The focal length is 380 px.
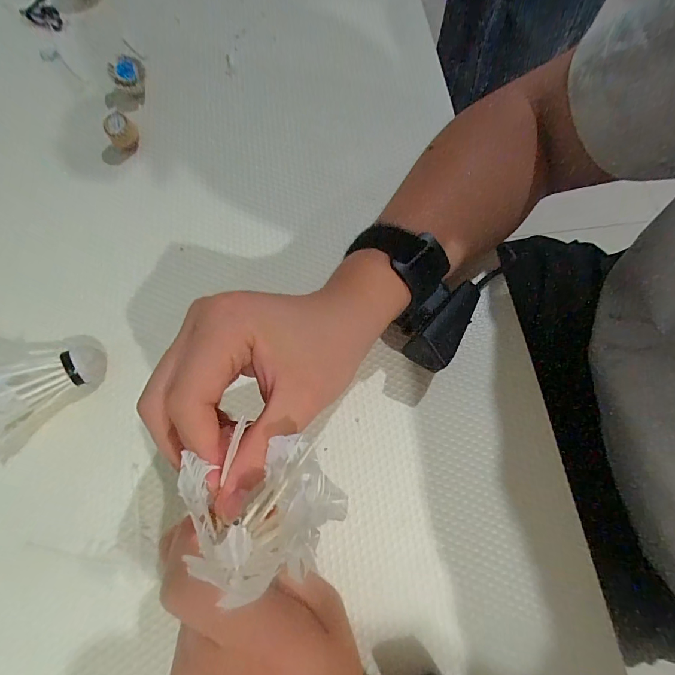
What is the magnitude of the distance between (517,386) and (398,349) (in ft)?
0.32

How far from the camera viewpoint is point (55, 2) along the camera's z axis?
0.39m

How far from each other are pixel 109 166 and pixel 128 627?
0.36m

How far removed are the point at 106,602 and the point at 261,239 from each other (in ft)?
0.93

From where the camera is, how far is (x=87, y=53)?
386 millimetres

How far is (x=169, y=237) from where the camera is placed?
327 millimetres

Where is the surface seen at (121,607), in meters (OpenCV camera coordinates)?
(-0.138, 0.173, 0.241)

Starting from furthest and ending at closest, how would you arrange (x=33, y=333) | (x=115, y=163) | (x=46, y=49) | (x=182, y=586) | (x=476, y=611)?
(x=46, y=49) > (x=115, y=163) > (x=33, y=333) > (x=476, y=611) > (x=182, y=586)

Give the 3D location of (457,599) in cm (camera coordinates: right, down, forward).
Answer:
(8.0, 17.4, 25.0)

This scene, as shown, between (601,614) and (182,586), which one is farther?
(601,614)

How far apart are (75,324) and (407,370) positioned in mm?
268

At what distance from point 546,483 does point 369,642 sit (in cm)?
16.3

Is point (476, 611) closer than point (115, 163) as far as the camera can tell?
Yes

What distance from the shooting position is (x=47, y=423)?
275 millimetres

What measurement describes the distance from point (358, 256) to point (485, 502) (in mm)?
197

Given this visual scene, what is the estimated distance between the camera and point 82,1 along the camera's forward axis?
1.292ft

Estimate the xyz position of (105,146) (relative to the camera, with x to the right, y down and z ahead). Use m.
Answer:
(-0.212, -0.174, 0.343)

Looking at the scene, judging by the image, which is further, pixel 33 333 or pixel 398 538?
pixel 33 333

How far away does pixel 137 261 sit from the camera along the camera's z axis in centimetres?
32.2

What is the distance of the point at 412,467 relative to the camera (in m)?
0.28

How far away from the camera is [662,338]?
291 mm

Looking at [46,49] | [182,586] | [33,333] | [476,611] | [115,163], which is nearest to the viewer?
[182,586]

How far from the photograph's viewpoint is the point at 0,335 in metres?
0.30
